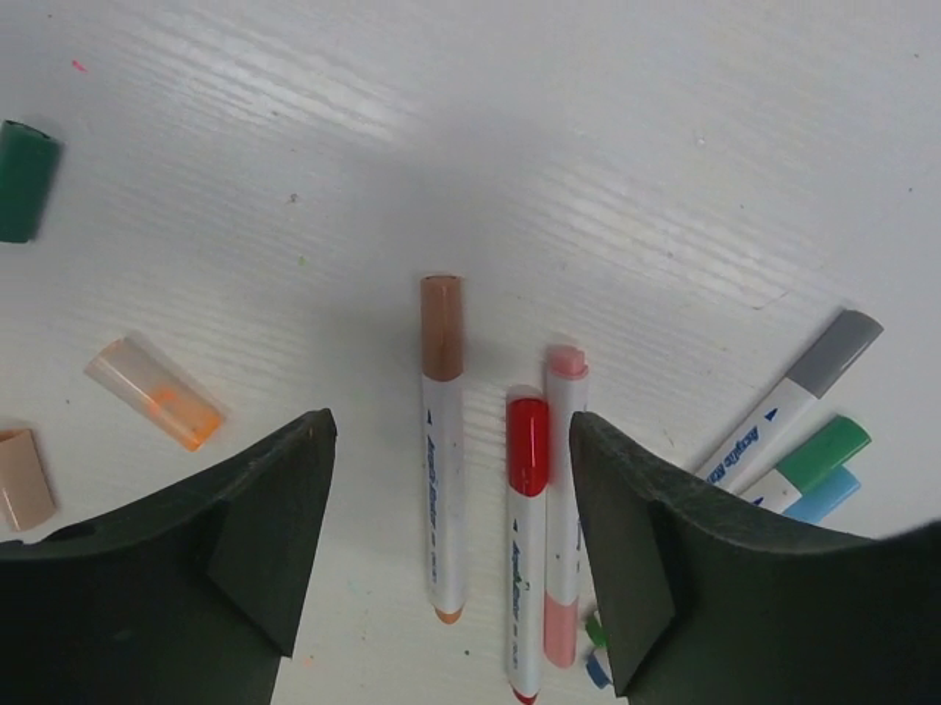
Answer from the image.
depth reading for the short tan pen cap located at (27, 500): 178 millimetres
sideways move to the short tan pen cap located at (27, 500): 134 millimetres to the left
